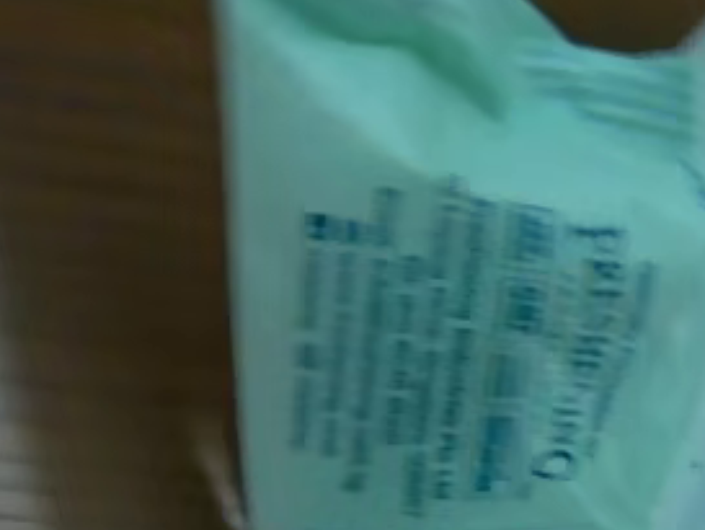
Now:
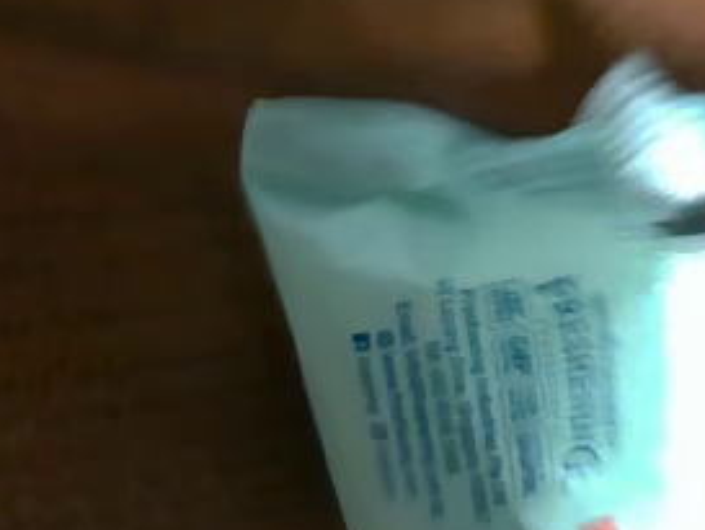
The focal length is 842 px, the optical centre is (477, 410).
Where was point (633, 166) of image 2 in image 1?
moved
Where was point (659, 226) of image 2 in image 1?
moved
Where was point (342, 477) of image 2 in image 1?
moved
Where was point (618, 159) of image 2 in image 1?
moved
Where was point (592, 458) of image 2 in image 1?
moved
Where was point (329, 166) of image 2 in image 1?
moved
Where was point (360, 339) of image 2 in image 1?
moved
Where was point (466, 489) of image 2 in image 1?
moved
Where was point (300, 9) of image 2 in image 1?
out of view
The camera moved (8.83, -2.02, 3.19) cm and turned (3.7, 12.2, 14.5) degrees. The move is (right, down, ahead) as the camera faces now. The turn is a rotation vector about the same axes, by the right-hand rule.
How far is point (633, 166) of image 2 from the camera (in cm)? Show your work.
In image 1: it moved, so can't triangulate
Estimated depth ≈ 8.9 cm
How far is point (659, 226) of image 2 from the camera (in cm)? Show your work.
In image 1: it moved, so can't triangulate
Estimated depth ≈ 8.8 cm
